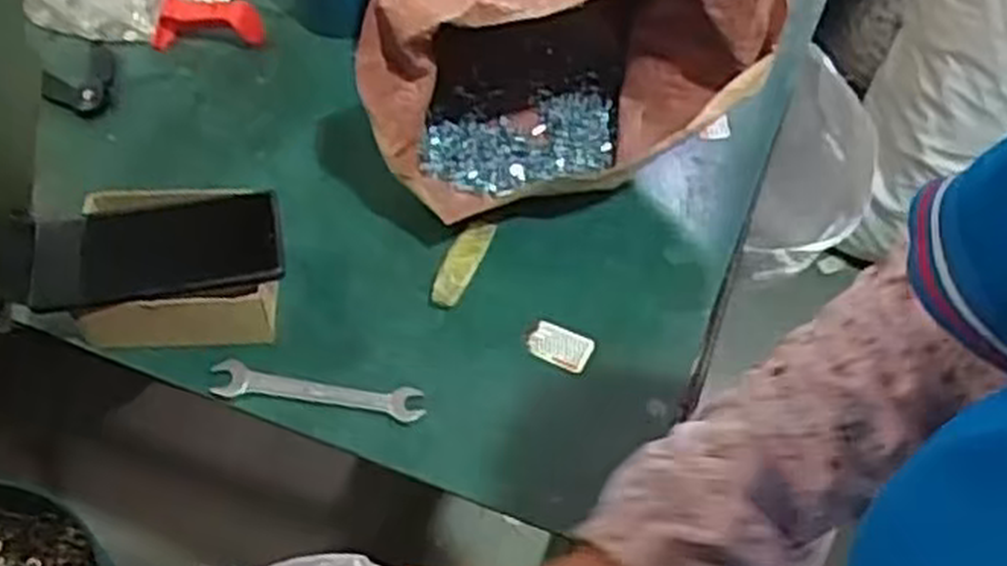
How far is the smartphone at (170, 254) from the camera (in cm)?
58.6
